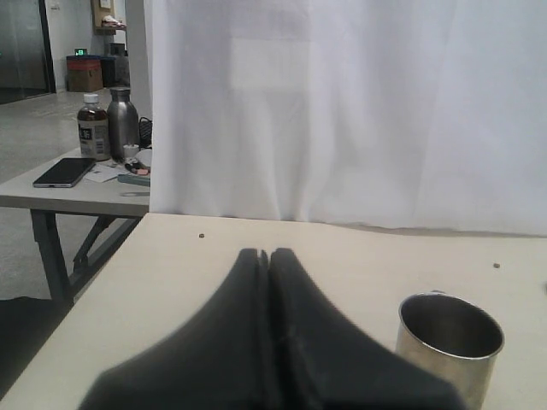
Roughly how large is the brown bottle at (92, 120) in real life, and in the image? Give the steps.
Actual span ≈ 15.9 cm
Endpoints: (90, 94), (96, 160)
Apparent span = sqrt((96 - 90)^2 + (160 - 94)^2) = 66 px
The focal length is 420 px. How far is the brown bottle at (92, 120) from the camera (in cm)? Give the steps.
Distance from the camera = focal length * actual span / apparent span = 420 * 15.9 / 66 = 101.2 cm
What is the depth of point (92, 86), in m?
4.72
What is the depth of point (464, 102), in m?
0.63
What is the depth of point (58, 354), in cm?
41.3
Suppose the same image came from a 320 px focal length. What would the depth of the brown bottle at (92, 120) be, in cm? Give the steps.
Distance from the camera = focal length * actual span / apparent span = 320 * 15.9 / 66 = 77.1 cm
